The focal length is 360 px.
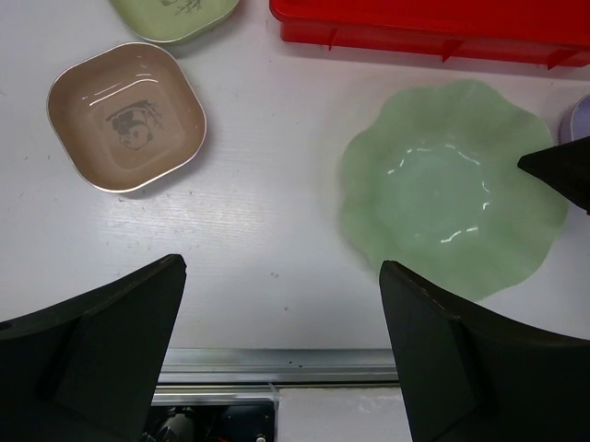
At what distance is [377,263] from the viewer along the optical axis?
41.2 cm

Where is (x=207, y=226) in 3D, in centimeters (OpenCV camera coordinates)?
(-9.8, 0.3, 40.7)

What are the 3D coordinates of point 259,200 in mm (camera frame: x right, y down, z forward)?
(-41, -28, 416)

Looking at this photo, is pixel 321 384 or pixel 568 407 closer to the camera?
pixel 568 407

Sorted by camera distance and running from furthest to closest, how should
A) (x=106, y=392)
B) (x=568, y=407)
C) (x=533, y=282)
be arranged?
(x=533, y=282) → (x=106, y=392) → (x=568, y=407)

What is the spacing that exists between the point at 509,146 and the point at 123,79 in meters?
0.445

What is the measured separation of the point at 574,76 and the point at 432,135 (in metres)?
0.223

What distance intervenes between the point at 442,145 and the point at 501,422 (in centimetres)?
43.0

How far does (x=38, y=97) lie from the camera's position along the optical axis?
0.394 meters

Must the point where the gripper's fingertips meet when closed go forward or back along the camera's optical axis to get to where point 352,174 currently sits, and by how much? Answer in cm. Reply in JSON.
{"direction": "forward", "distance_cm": 25.6}

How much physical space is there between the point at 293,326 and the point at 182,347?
0.125 m

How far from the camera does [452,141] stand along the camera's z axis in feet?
1.467

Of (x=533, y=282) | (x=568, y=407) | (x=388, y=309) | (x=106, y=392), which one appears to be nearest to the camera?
(x=568, y=407)

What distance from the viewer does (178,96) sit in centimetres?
40.3

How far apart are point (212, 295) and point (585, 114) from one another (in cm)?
51.5

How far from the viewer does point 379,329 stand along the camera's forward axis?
0.424 metres

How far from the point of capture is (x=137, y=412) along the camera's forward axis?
0.109 metres

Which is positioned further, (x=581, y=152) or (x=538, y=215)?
(x=538, y=215)

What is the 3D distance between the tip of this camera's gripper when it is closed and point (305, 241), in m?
0.271

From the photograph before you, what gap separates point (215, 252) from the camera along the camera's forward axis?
1.334 feet

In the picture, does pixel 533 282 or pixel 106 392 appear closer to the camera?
pixel 106 392

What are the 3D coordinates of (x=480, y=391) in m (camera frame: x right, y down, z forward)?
(0.036, 0.032, 0.068)

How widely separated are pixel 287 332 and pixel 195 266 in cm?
12.7

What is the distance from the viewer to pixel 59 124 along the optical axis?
1.212 feet

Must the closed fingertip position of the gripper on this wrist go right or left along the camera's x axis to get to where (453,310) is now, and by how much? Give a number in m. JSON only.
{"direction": "right", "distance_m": 0.045}

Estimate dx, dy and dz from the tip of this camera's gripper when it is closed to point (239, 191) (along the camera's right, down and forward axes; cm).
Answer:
(-5.7, -5.4, 26.4)

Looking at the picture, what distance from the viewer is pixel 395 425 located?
41.2 centimetres
